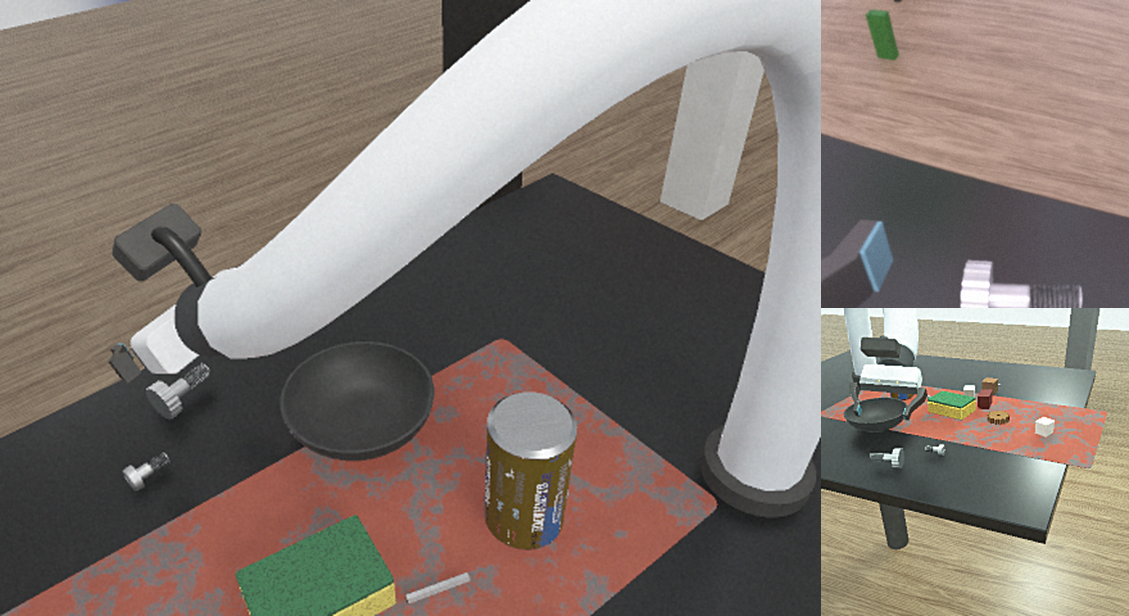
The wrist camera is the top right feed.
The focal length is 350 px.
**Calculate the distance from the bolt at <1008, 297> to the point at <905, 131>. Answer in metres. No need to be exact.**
About 1.10 metres.

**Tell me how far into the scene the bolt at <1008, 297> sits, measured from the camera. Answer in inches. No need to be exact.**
About 6 inches.

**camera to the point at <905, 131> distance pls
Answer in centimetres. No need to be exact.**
About 122 centimetres.

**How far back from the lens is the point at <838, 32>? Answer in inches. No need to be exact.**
About 66 inches.

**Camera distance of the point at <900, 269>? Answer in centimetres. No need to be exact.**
About 21 centimetres.

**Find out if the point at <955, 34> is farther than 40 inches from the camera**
Yes.

